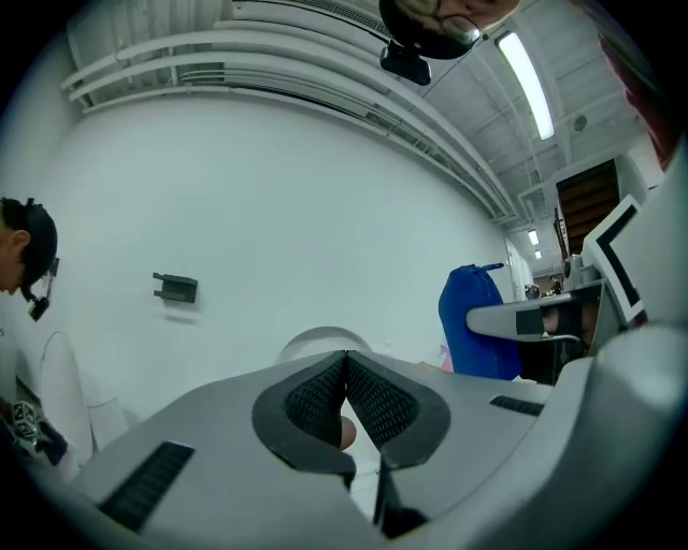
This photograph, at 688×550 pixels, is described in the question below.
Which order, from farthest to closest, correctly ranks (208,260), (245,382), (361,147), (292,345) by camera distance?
(361,147)
(208,260)
(292,345)
(245,382)

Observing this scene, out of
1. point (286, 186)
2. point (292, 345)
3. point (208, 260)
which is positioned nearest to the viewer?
point (292, 345)

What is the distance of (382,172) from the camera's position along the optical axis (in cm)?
121.8

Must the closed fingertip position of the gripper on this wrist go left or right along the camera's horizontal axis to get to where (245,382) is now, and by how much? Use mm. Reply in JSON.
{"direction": "left", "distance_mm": 55}

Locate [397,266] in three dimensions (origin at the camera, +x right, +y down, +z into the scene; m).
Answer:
(0.356, -0.044, 1.061)

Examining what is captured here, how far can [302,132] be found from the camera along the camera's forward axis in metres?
0.97

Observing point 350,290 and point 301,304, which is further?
point 350,290

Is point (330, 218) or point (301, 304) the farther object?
point (330, 218)

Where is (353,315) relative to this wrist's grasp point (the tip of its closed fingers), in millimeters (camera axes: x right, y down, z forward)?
(40, 173, 751)

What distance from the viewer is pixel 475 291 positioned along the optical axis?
0.15 meters

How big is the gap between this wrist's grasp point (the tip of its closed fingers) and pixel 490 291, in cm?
15.8

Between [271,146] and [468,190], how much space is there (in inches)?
107.57

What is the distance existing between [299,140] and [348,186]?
19.91 inches

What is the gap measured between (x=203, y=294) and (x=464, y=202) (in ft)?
9.59

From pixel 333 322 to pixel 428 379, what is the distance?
0.77m

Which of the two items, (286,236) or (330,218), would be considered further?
(330,218)

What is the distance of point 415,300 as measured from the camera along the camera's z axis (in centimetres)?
107.7

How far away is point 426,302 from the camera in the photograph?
1.12 m

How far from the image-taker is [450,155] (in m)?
1.40

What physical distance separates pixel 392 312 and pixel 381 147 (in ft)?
4.91

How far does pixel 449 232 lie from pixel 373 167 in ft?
3.35

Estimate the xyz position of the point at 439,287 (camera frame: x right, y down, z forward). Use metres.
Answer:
(0.784, 0.115, 1.229)

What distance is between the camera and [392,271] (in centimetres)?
103.9

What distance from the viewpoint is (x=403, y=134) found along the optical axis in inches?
55.68

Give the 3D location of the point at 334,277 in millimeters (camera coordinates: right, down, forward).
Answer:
(-50, 22, 859)

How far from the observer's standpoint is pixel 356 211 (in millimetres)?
1011

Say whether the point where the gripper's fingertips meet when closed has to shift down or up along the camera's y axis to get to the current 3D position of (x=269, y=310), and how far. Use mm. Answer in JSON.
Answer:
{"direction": "down", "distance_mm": 119}
